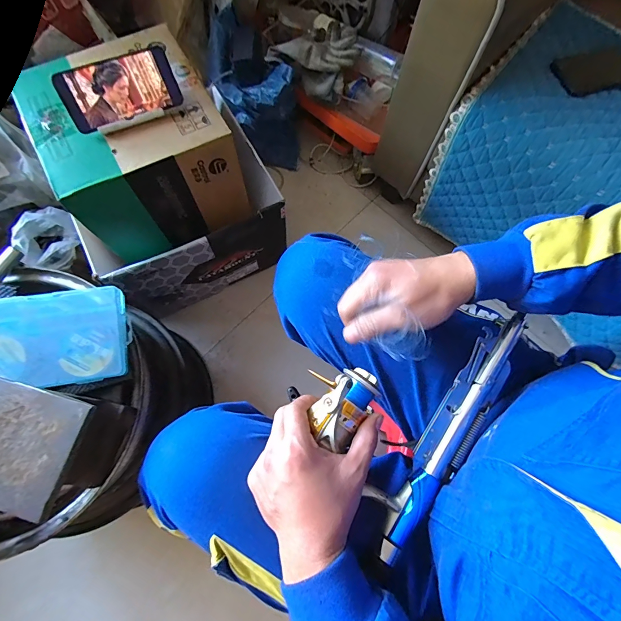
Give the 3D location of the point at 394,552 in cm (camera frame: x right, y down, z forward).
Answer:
(7.4, 21.3, 30.7)

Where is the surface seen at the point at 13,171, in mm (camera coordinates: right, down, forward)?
(-589, -275, 691)

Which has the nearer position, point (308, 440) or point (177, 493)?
point (308, 440)

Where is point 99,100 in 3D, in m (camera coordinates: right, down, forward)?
(-0.300, -0.299, 0.495)

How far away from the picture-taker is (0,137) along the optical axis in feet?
2.184

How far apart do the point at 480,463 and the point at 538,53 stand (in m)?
0.751

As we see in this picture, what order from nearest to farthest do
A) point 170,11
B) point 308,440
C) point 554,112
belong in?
point 308,440
point 554,112
point 170,11

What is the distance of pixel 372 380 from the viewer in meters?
0.337

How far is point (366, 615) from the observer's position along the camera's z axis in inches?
10.00

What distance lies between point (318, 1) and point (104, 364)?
3.309 feet

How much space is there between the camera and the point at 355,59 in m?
0.791

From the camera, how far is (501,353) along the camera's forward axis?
33.8 cm

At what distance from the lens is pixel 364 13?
84.8 centimetres

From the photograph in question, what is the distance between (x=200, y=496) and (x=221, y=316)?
585 millimetres

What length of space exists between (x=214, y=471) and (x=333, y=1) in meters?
1.077

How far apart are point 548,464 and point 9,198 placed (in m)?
0.930

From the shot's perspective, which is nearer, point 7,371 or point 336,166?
point 7,371

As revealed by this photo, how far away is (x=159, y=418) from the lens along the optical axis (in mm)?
625

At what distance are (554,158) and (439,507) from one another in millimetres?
576

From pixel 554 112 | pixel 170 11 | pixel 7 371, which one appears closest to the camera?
pixel 7 371

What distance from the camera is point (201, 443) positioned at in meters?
0.336

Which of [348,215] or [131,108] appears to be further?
[348,215]

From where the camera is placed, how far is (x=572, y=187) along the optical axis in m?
0.572
